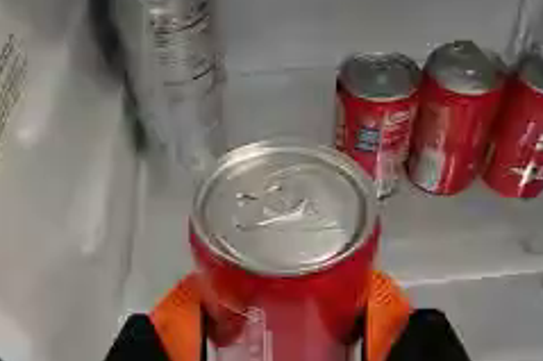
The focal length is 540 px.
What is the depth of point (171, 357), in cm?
14.1
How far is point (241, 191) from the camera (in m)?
0.132
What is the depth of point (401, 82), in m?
0.355
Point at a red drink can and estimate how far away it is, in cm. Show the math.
Location: (462, 76)
Edges: (442, 195), (470, 43)
Apparent span = √((470 − 442)² + (195 − 43)²) = 155 px
True span ≈ 11.2 cm
Distance from the camera = focal length × true span / apparent span = 540 × 11.2 / 155 = 39.0 cm
